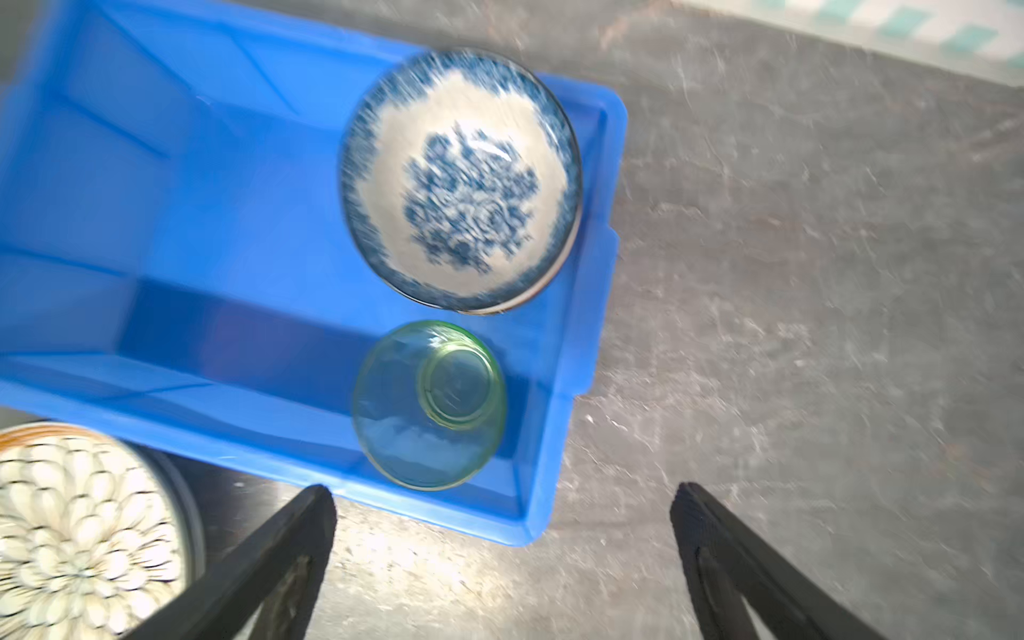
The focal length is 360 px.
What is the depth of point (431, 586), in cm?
27.1
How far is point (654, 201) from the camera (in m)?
0.30
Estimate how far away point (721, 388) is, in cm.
28.6
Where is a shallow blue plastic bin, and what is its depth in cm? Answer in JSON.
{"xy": [197, 308], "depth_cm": 29.2}
